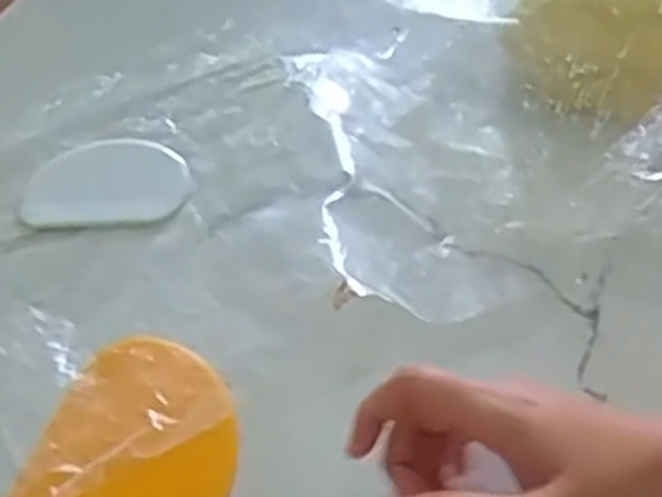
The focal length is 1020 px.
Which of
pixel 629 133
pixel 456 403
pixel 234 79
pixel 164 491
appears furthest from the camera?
pixel 234 79

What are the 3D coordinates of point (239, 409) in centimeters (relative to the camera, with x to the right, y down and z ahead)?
(-4.3, 7.6, 48.5)

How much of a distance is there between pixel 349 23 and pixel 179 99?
0.385 ft

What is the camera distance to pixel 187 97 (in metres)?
0.66

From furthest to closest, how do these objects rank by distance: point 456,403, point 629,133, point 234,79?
point 234,79 → point 629,133 → point 456,403

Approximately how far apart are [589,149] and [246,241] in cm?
19.0

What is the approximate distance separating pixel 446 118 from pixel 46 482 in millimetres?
300

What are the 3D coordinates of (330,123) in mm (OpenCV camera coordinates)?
(0, -71, 590)

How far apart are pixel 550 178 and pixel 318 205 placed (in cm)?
12.6

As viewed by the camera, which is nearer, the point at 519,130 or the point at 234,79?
the point at 519,130

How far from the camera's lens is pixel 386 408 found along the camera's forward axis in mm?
411

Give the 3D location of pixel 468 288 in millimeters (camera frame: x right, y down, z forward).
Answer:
(71, 21, 527)

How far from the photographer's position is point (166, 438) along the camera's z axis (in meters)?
0.48

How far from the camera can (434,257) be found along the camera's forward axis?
0.54 m

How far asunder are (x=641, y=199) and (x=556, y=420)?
15.3cm

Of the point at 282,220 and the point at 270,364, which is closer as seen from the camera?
the point at 270,364

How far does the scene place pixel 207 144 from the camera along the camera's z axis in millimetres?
627

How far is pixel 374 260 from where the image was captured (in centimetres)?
51.5

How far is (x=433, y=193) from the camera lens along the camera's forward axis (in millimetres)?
570

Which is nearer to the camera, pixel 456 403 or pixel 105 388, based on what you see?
pixel 456 403

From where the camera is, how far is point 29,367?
53.5 cm

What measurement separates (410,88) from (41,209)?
22.9cm

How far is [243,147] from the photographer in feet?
2.02
